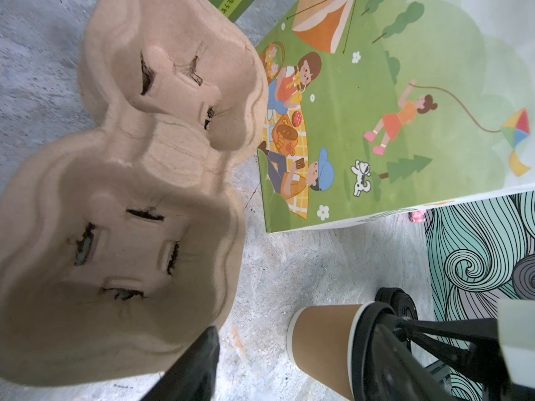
> To centre the cup carrier by trimming the frame, which side should I trim, left or right?
right
> Would the cup carrier need a longer hook than the coffee cup to pull it in to the camera?
no
> If this image were a map with north pointing up, which of the coffee cup or the cup carrier would lie further north?
the cup carrier
> To get the cup carrier farther from the gripper, should someone slide it left or right in the camera image?
left
